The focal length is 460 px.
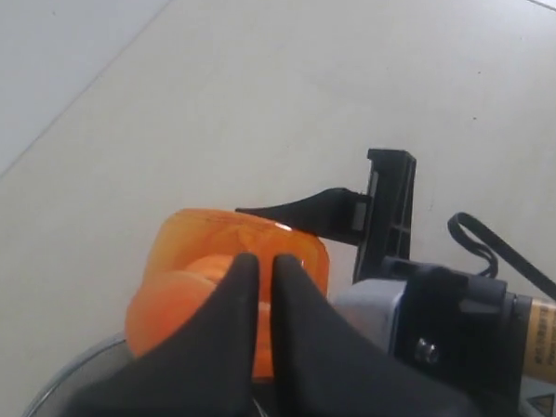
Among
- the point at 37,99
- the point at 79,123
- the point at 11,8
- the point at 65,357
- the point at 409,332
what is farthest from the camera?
the point at 79,123

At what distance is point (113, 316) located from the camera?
416mm

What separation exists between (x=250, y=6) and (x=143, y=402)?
576 mm

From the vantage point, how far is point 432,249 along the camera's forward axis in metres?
0.42

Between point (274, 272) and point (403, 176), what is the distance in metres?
0.13

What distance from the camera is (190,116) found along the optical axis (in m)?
0.50

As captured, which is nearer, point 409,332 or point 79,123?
point 409,332

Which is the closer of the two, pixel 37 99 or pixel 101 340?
pixel 101 340

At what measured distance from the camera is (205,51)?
0.54m

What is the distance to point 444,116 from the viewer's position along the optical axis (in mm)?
484

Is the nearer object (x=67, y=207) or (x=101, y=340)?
(x=101, y=340)

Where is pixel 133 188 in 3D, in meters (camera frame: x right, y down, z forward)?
(-0.148, -0.020, 0.466)

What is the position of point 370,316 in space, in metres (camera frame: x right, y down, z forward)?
(0.029, 0.034, 0.149)

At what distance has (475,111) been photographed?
1.590ft

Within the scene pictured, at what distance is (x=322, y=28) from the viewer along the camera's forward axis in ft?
1.77

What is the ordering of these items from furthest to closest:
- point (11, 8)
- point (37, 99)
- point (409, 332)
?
point (37, 99) > point (11, 8) > point (409, 332)

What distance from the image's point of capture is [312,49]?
1.731ft

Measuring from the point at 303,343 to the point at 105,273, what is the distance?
39.7 centimetres

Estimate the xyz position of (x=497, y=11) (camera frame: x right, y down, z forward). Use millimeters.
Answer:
(260, -234, 540)

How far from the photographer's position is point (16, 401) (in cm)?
39.1

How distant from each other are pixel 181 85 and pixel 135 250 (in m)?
0.20

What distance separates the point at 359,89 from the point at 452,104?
99mm

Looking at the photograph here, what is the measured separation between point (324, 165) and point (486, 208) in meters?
0.16
